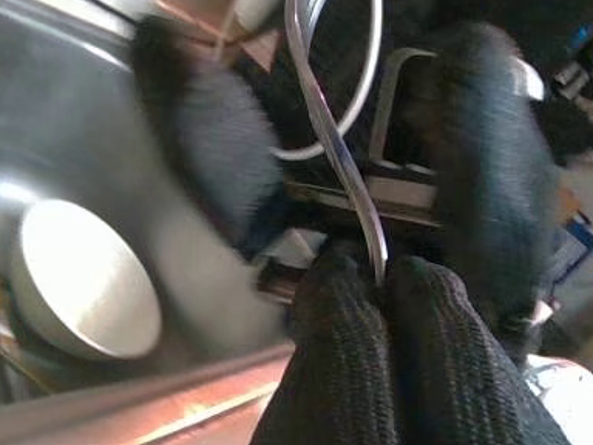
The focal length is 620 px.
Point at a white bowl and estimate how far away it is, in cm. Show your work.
Position in the image: (82, 286)
Edges: (20, 226), (145, 352)
Size in pixels = √((145 - 20)² + (352 - 226)²) = 177 px
Real size ≈ 15.6 cm
Depth = focal length × real size / size in pixels = 620 × 15.6 / 177 = 54.6 cm
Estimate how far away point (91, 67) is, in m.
0.589
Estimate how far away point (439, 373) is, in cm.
6.7
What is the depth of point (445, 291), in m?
0.080
